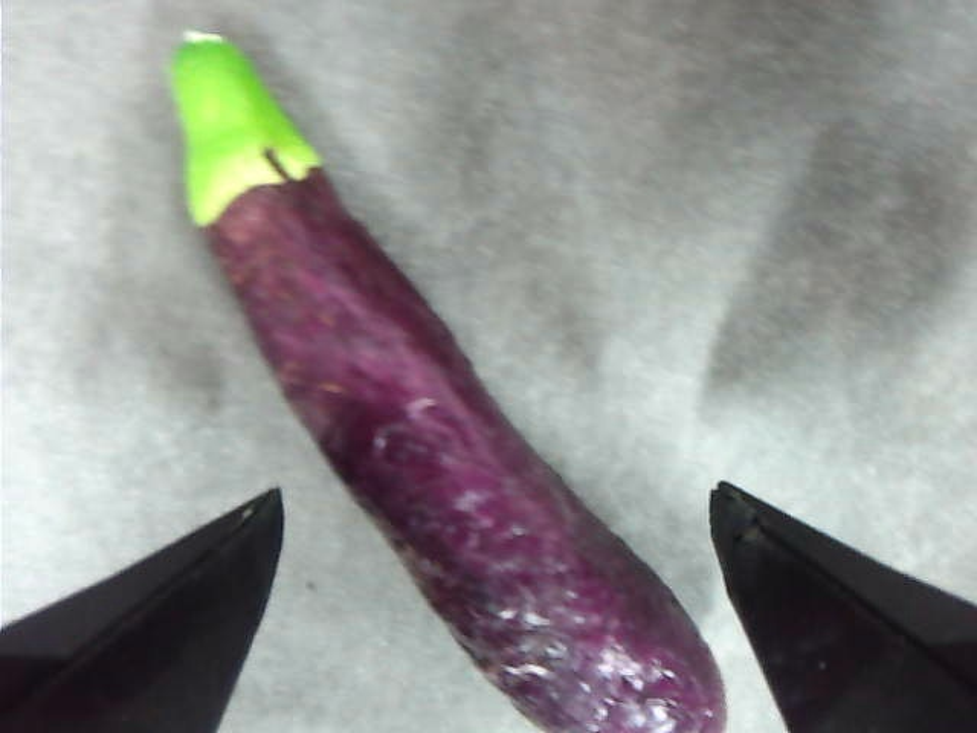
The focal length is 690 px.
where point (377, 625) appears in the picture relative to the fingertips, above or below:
below
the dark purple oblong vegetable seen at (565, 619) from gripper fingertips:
2.3 cm
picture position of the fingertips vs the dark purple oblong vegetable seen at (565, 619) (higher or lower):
higher
